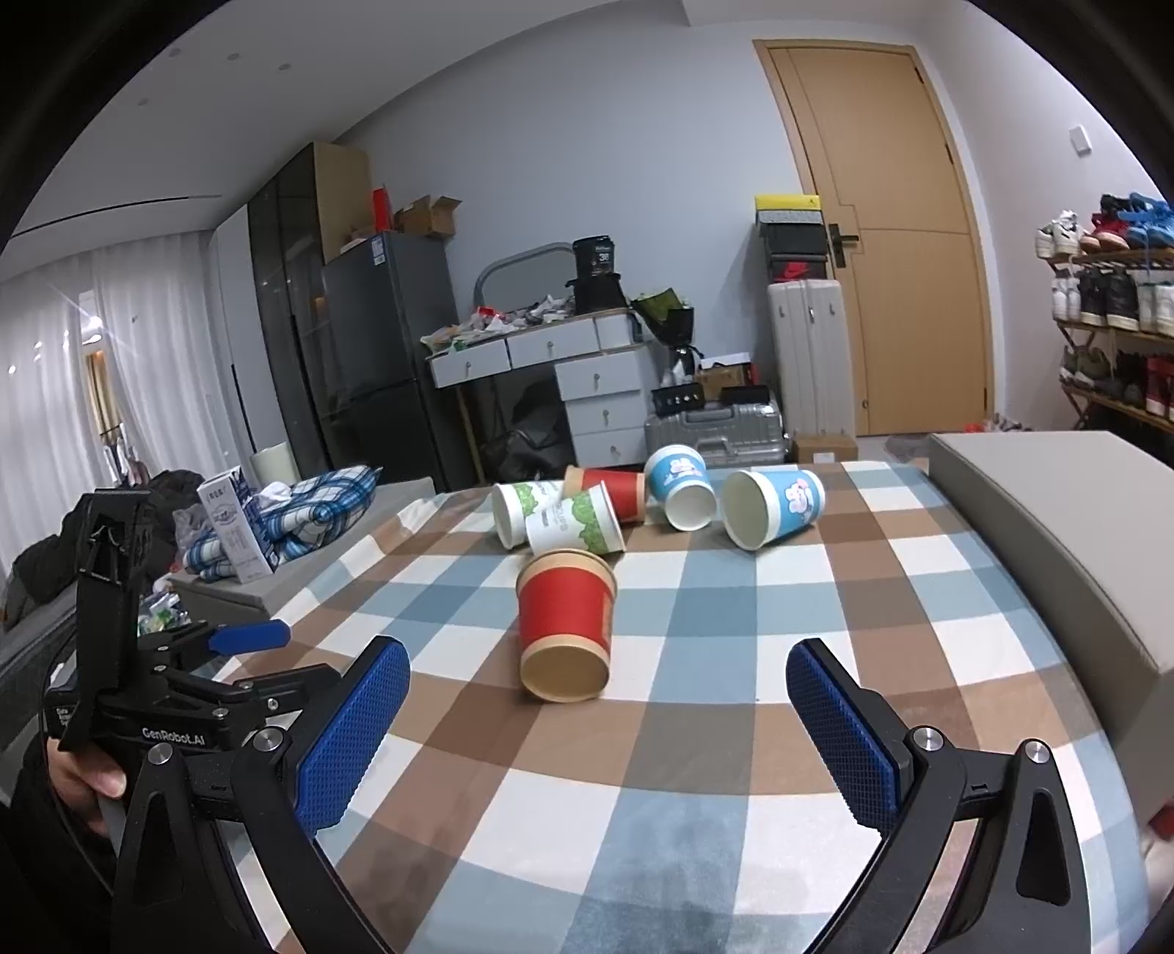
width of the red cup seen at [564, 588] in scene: 5.7 centimetres
